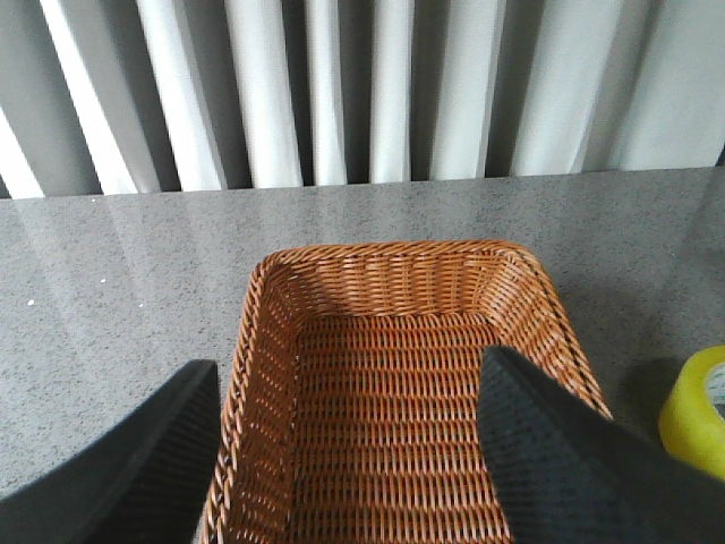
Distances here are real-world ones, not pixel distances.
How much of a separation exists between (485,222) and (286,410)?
1.088ft

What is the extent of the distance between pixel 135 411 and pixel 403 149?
2.040 feet

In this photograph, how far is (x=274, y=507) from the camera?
350mm

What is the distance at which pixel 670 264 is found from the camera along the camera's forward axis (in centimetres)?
57.4

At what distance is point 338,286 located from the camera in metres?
0.49

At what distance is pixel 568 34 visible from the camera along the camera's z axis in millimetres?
598

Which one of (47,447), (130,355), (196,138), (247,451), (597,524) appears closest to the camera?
(597,524)

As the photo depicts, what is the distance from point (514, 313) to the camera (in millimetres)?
468

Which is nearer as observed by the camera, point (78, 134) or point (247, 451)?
point (247, 451)

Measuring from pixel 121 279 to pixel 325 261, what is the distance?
0.752ft

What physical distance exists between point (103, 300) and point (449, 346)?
1.103 feet

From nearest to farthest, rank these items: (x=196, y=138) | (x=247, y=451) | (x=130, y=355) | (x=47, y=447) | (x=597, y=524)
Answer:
(x=597, y=524)
(x=247, y=451)
(x=47, y=447)
(x=130, y=355)
(x=196, y=138)

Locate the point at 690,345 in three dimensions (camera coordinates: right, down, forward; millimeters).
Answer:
(285, 85, 488)

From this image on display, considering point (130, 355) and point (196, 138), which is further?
point (196, 138)

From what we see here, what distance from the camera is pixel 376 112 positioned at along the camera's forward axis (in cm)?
65.9

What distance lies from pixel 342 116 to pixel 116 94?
10.03 inches

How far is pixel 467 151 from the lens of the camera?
0.69m

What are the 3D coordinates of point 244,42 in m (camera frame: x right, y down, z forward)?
(-0.127, -0.219, 0.598)

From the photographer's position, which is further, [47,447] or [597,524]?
[47,447]

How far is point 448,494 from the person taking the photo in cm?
36.8

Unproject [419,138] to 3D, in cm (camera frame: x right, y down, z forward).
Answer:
(7.1, -13.6, 69.7)

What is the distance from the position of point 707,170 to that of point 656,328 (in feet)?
1.06

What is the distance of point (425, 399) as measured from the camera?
1.401 ft
